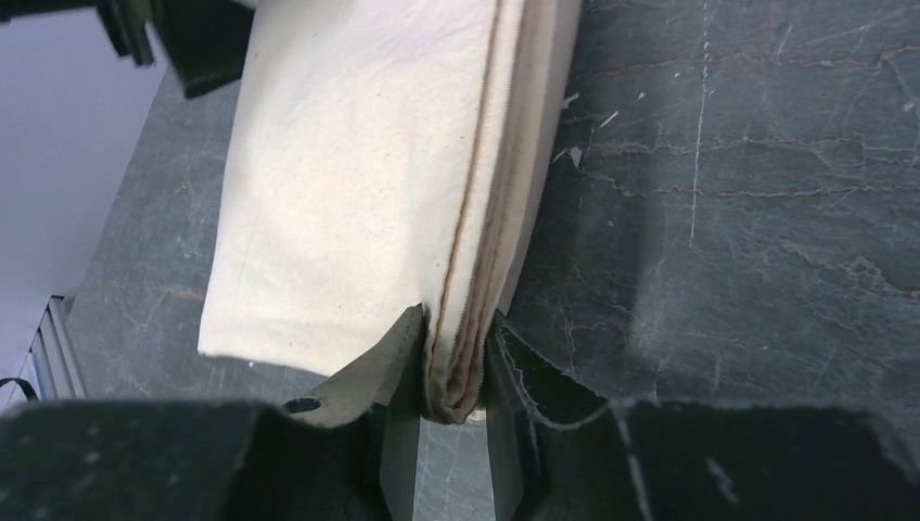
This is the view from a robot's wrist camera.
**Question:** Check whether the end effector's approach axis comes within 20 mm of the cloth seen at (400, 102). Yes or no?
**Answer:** No.

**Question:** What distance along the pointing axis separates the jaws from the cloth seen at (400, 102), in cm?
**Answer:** About 7.1 cm.

